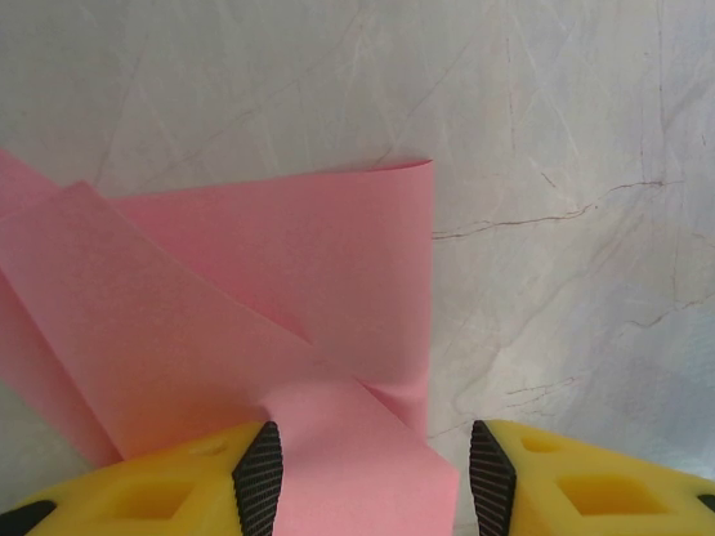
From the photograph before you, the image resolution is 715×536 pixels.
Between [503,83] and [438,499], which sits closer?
[503,83]

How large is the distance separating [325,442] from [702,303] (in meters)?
0.167

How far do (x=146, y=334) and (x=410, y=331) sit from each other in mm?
53

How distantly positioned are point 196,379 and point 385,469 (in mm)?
54

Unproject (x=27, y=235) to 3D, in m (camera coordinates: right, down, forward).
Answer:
(-0.041, -0.004, 0.063)

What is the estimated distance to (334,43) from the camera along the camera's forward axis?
0.076m

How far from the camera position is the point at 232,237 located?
0.077m

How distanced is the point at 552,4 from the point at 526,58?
0.039 ft

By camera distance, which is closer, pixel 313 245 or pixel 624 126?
pixel 313 245

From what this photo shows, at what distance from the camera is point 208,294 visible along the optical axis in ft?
0.253

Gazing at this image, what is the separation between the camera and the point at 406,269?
99mm

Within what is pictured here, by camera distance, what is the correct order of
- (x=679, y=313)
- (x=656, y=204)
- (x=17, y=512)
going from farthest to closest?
(x=679, y=313), (x=656, y=204), (x=17, y=512)

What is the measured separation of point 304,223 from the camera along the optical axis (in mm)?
83

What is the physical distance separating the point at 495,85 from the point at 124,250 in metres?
0.072

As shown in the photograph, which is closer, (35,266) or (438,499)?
(35,266)

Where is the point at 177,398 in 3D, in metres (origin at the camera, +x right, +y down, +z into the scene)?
(-0.028, 0.020, 0.079)

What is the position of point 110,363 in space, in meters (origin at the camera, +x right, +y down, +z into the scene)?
(-0.035, 0.014, 0.072)

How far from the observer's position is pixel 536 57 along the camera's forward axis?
100mm

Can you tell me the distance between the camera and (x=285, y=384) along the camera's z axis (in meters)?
0.089

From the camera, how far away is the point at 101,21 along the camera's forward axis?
59mm

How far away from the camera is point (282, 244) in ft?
0.271

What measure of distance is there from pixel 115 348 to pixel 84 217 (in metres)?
0.019

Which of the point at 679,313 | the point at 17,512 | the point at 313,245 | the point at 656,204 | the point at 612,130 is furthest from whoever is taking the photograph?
the point at 679,313
